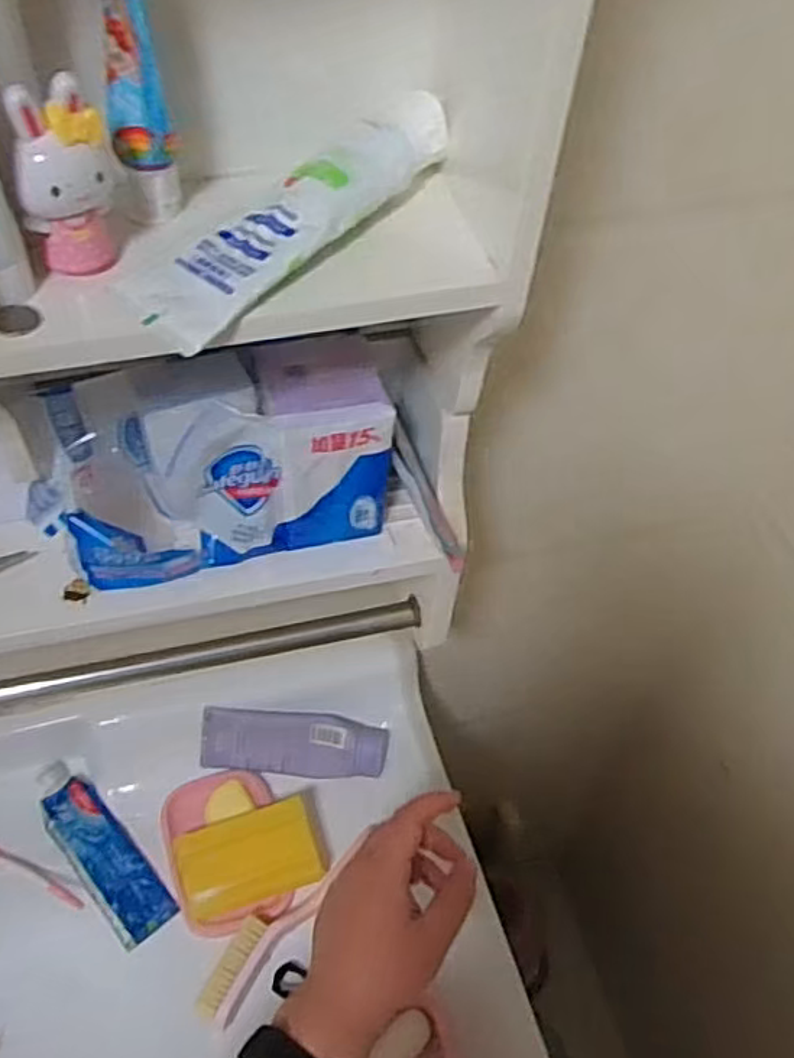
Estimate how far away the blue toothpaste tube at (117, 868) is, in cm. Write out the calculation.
Opposite edges: (45, 769), (157, 933)
True size ≈ 17.0 cm
Apparent size = sqrt((157 - 45)^2 + (933 - 769)^2) = 199 px
Focal length ≈ 850 px
Depth = focal length * true size / apparent size = 850 * 17.0 / 199 = 72.6 cm
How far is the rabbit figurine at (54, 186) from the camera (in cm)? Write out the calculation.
Opposite edges: (54, 75), (88, 276)
True size ≈ 7.8 cm
Apparent size = sqrt((88 - 54)^2 + (276 - 75)^2) = 204 px
Depth = focal length * true size / apparent size = 850 * 7.8 / 204 = 32.5 cm
